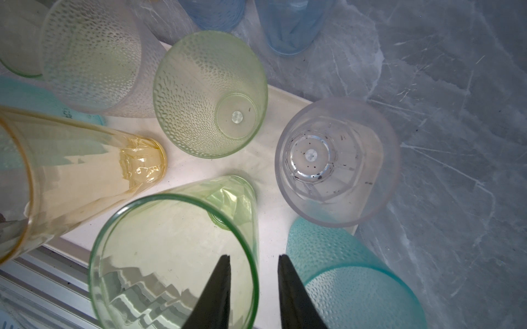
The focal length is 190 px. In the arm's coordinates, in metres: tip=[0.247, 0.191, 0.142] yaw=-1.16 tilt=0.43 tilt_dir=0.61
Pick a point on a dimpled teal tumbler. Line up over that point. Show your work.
Dimpled teal tumbler: pixel (339, 258)
Where the gripper would land: (255, 264)
Error right in the image ≈ 0.048 m
Error up in the image ≈ -0.007 m (measured parallel to the ground, though from here the point appears above the landing spot)
Image right, in the arm's axes = (cos(yaw), sin(yaw)) = (cos(-1.16), sin(-1.16)) = (0.399, -0.917)
Image up, in the arm's axes = (-sin(yaw), cos(yaw)) = (0.917, 0.399)
Move = error right × image right + error up × image up = 0.048 × (0.399, -0.917) + (-0.007) × (0.917, 0.399) = (0.013, -0.047) m
New position = tip + move = (0.247, 0.191) + (0.013, -0.047) = (0.260, 0.144) m
Length of the move = √(0.013² + (-0.047)²) = 0.049 m
Lined up before moving (within 0.02 m)? 0.049 ≥ 0.02, so no
